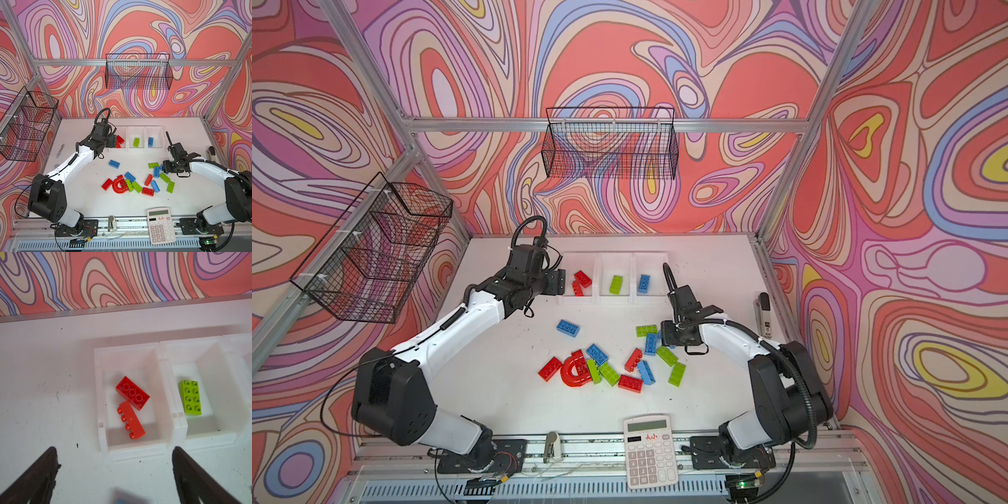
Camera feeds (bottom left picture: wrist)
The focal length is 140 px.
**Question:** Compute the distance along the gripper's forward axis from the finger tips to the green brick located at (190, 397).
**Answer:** 0.167 metres.

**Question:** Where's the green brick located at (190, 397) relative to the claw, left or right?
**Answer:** Right.

